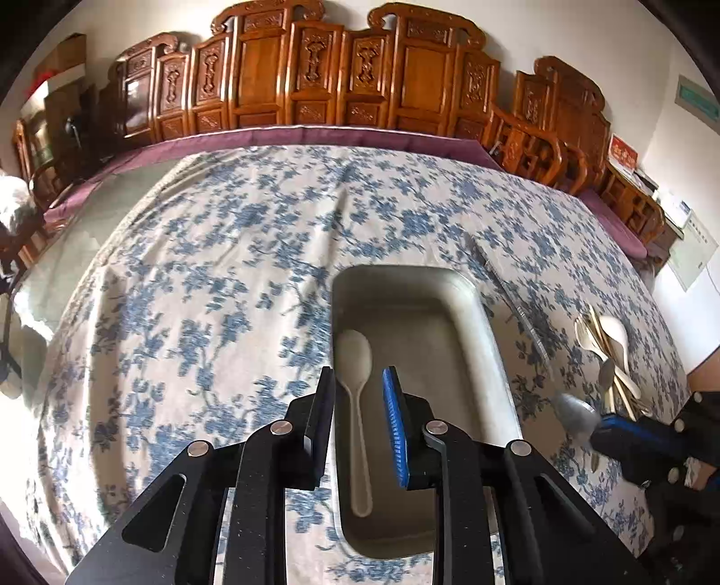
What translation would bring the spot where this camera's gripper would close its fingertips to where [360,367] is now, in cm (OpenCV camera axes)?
(0.1, 1.3, 8.1)

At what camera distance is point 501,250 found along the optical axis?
351mm

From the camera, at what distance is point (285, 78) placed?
844mm

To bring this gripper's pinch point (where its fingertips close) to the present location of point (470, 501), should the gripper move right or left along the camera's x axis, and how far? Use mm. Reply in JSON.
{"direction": "right", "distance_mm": 26}

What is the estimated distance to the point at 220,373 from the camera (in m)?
0.21

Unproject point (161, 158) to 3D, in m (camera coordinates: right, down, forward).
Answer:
(-0.786, -0.586, 0.770)

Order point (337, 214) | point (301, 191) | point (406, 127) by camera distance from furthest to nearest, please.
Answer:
point (406, 127)
point (301, 191)
point (337, 214)

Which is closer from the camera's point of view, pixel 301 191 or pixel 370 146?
pixel 301 191

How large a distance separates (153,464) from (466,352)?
289 mm

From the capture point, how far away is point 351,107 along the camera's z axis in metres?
0.95

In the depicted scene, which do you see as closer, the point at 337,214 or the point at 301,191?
the point at 337,214

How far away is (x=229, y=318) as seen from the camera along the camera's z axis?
0.24m

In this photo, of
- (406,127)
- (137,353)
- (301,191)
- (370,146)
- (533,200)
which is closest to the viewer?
(137,353)

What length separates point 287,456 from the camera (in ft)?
0.23

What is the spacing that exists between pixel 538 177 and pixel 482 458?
97.6 centimetres

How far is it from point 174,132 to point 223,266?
1.27 meters

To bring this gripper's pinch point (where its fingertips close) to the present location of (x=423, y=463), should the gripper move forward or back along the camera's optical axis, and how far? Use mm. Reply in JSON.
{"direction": "back", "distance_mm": 64}

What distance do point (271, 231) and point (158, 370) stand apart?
0.21 m

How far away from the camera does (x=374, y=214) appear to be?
36.9cm

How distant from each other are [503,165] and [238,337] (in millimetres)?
1115

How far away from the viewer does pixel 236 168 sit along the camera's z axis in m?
0.44

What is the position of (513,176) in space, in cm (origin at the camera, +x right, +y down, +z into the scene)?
(38.5, -32.6, 56.0)

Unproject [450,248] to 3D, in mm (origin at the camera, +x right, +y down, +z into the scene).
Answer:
(117, -74, 338)

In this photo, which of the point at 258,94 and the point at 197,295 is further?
the point at 258,94

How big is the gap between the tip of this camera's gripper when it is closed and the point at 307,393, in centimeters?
9.6

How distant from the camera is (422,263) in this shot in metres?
0.32

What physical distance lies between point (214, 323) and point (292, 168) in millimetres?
337
